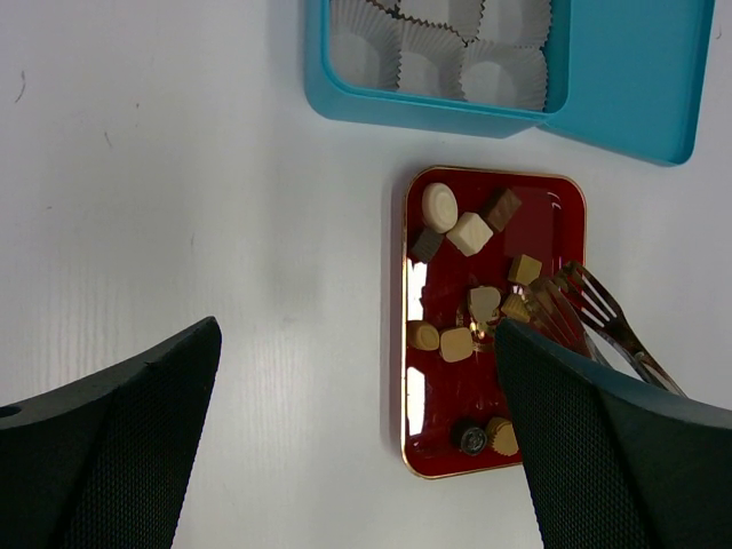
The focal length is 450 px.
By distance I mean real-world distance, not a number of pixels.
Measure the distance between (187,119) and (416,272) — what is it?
0.195 meters

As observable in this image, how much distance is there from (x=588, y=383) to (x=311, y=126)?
27.8 cm

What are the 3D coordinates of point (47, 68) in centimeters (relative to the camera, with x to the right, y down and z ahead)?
(-19.5, -12.7, 27.0)

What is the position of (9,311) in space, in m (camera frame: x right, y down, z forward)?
(-0.217, 0.021, 0.269)

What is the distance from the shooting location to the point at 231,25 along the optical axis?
0.990 ft

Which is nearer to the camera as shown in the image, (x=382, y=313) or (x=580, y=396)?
(x=580, y=396)

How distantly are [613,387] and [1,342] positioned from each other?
0.325m

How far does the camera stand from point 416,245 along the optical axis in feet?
1.102

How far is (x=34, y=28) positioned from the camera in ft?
0.877

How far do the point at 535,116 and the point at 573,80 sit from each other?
0.108m

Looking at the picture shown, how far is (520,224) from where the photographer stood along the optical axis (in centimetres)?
37.7

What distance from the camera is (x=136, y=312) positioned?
29.1cm

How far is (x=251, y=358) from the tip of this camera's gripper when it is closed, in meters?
0.188

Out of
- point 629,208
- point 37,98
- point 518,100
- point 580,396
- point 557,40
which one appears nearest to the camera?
point 580,396

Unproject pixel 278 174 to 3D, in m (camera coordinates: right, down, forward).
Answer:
(-0.062, -0.072, 0.316)

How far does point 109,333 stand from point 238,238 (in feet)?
0.335

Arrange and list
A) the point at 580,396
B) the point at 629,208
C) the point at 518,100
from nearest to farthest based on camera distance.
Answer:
the point at 580,396 < the point at 518,100 < the point at 629,208

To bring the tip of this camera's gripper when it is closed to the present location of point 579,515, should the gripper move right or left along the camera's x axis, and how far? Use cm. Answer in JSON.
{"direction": "right", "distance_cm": 4.9}

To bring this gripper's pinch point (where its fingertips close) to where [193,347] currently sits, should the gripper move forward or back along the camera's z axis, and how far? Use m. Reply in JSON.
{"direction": "back", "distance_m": 0.024}

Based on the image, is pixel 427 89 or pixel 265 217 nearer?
pixel 265 217

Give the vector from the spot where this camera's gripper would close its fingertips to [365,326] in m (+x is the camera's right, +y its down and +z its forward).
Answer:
(0.002, 0.019, 0.191)

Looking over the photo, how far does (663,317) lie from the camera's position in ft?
1.432

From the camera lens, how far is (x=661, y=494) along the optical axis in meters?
0.069

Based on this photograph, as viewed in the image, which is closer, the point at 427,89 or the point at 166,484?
the point at 166,484

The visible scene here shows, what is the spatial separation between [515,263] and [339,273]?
0.146 m

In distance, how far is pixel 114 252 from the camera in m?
0.286

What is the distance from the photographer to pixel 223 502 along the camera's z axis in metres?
0.313
